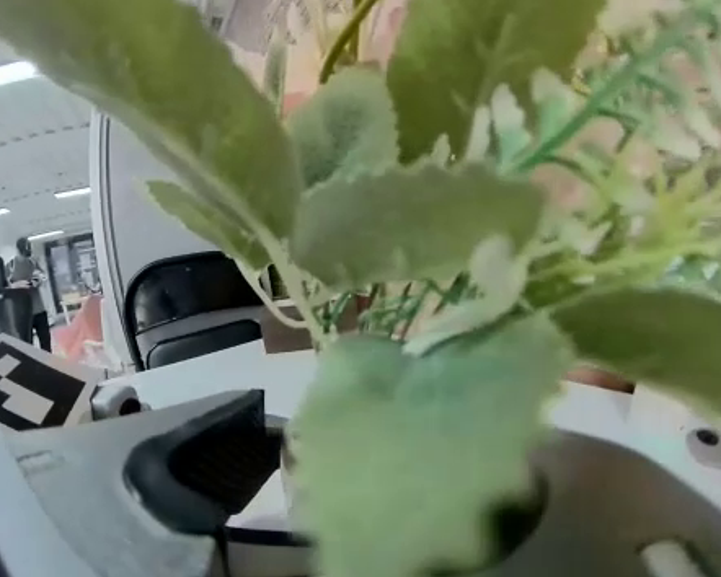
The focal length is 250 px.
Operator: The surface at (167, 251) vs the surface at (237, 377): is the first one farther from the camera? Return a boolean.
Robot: True
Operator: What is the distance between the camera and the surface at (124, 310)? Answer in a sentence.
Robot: From the viewpoint of this photo, the surface at (124, 310) is 53 centimetres away.
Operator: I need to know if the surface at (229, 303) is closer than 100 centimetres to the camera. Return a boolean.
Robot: True
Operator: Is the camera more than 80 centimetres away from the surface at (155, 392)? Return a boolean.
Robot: False
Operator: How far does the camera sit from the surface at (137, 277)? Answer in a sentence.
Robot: The surface at (137, 277) has a depth from the camera of 56 centimetres.
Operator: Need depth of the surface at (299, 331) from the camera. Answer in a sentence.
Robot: The estimated depth of the surface at (299, 331) from the camera is 48 centimetres.
